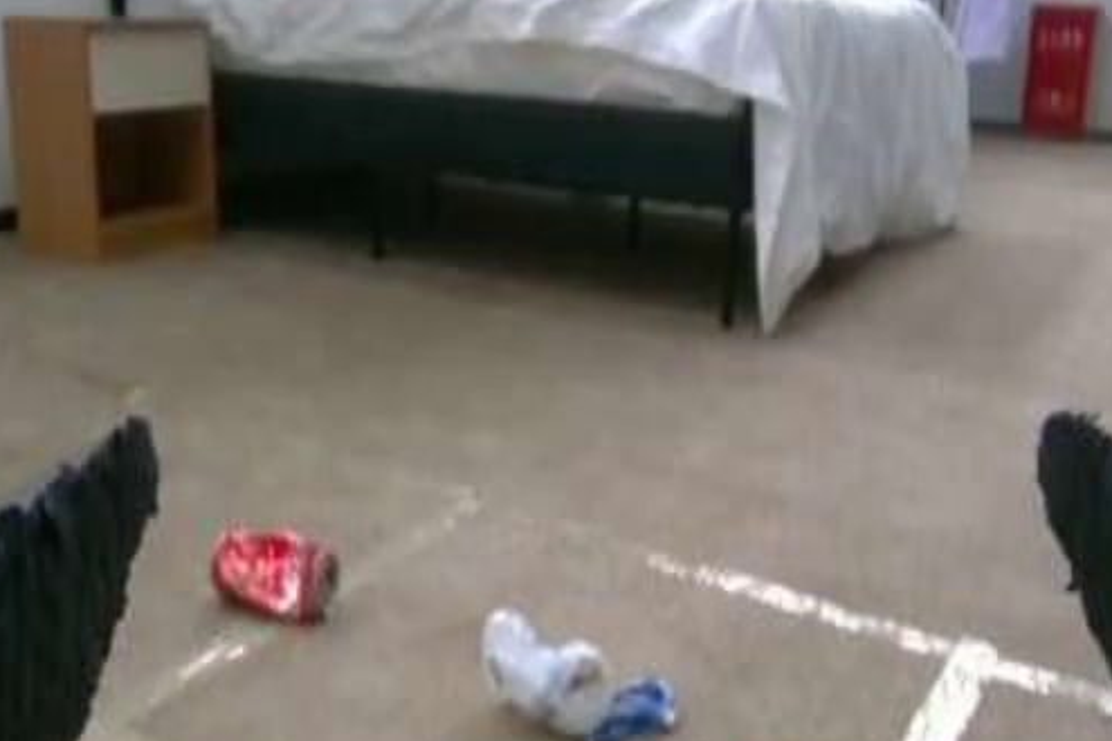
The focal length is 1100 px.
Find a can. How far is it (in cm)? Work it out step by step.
Position in the image: (275, 575)
Opposite edges: (213, 559), (335, 589)
Size in pixels = √((335 - 213)² + (589 - 559)²) = 126 px
True size ≈ 14.1 cm
Distance from the camera = focal length × true size / size in pixels = 1100 × 14.1 / 126 = 123.1 cm
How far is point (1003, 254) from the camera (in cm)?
313.0
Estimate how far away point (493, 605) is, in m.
1.211
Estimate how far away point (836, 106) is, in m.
2.498
